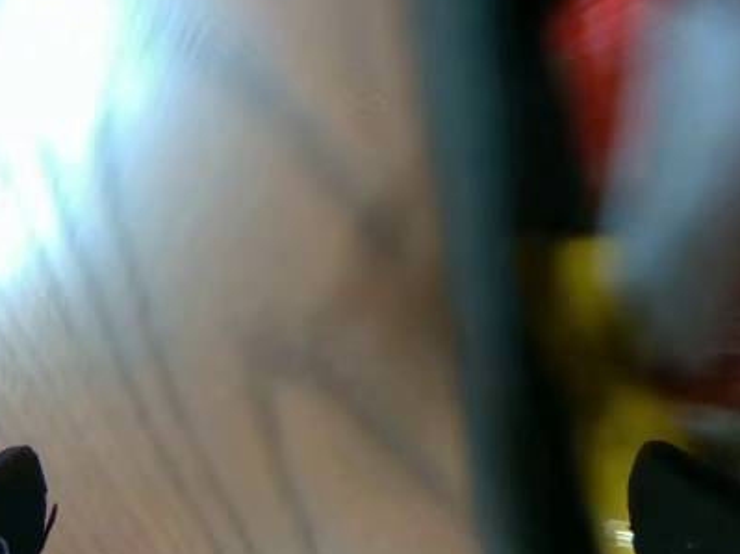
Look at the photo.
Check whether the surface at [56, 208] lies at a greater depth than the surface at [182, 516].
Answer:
No.
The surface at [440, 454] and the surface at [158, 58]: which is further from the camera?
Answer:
The surface at [440, 454].
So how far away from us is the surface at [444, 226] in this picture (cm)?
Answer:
17.3 centimeters.
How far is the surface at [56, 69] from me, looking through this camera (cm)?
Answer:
15.5 centimeters.
